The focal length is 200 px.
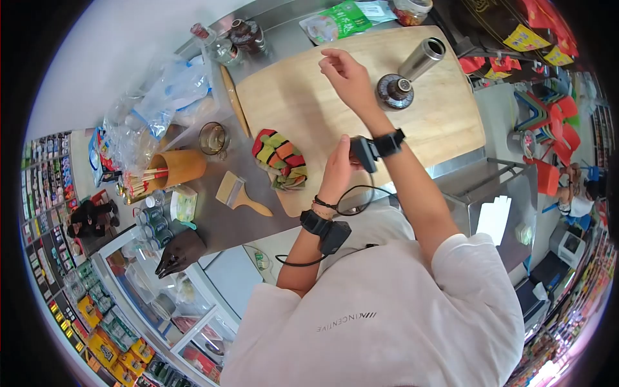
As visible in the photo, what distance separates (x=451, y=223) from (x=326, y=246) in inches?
9.37

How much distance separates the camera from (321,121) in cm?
56.2

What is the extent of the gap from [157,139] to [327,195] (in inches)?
20.89

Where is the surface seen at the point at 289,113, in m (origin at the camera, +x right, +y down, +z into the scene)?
(-0.099, -0.267, 0.565)

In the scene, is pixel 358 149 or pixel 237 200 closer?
pixel 358 149

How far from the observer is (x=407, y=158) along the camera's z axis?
30.7 centimetres

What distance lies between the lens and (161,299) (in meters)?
1.141

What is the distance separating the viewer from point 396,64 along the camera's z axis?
19.68 inches

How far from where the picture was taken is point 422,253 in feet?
1.040

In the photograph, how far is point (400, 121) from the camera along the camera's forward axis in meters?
0.548

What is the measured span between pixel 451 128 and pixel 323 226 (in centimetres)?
57.6

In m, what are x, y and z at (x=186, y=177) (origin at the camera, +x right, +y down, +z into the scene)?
(-0.504, -0.084, 0.609)

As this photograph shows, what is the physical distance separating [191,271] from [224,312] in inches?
13.07

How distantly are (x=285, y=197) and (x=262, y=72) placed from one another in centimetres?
43.2

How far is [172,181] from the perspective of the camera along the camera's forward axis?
0.608 meters

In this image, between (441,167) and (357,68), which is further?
(441,167)

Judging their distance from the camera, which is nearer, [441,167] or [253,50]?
[253,50]

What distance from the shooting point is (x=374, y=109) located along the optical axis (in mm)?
303

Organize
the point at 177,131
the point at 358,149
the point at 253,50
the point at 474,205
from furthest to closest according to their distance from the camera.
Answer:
the point at 474,205 > the point at 177,131 > the point at 253,50 > the point at 358,149

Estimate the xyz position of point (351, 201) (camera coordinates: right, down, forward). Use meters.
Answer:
(0.094, 0.005, 0.634)

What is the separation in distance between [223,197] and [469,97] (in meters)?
1.019

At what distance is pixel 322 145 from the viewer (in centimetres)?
57.5

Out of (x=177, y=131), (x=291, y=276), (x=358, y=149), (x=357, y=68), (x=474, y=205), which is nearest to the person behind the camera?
(x=357, y=68)
